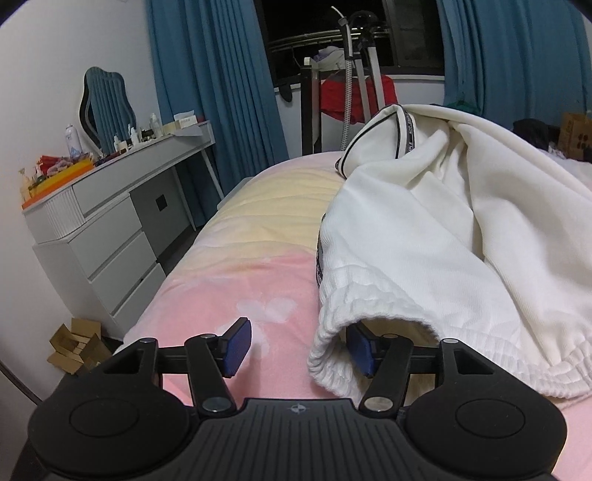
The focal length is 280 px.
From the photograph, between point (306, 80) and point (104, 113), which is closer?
point (306, 80)

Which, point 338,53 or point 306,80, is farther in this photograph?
point 338,53

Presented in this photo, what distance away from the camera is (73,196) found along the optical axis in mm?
784

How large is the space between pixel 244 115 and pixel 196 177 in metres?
0.630

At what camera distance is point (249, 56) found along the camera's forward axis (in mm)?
1559

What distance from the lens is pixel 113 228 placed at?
39.23 inches

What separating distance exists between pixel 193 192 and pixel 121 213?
113.6cm

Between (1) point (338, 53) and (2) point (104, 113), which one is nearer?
(2) point (104, 113)

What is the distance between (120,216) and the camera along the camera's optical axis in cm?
103.9

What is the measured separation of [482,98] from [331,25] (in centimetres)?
129.6

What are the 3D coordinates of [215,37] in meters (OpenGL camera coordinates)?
(-0.640, 1.651, -1.526)

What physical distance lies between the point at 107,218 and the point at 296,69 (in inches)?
75.45

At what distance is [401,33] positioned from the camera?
140.3cm

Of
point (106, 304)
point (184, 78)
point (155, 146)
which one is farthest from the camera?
point (184, 78)

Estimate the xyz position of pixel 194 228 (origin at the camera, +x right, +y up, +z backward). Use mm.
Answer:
(-898, 234, -2208)

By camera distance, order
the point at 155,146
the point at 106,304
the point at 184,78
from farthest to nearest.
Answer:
1. the point at 184,78
2. the point at 155,146
3. the point at 106,304

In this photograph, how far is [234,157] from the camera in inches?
77.83

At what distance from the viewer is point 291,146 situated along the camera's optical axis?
191.9 centimetres

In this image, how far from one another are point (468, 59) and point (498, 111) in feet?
1.290

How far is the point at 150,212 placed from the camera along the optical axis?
173.7 cm

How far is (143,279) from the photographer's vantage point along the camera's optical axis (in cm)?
117.2

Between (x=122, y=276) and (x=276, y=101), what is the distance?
4.878ft

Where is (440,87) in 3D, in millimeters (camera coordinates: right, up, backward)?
(936, 1133, -1430)
